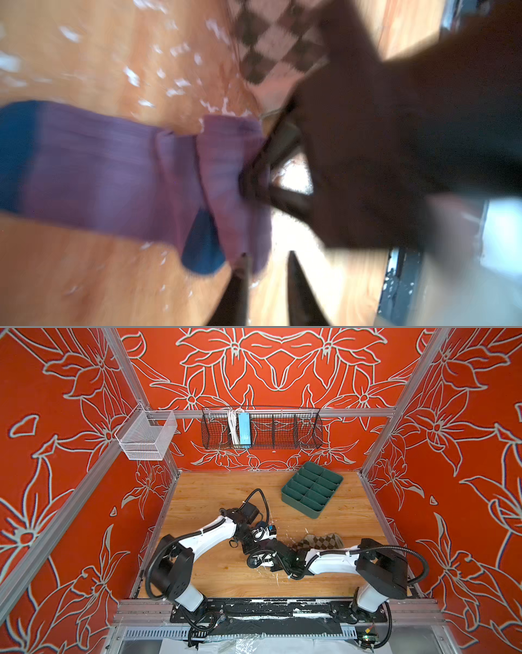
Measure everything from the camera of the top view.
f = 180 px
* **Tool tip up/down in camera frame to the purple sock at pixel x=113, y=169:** Up
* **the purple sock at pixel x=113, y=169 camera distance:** 5 inches
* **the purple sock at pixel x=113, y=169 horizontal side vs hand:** Left
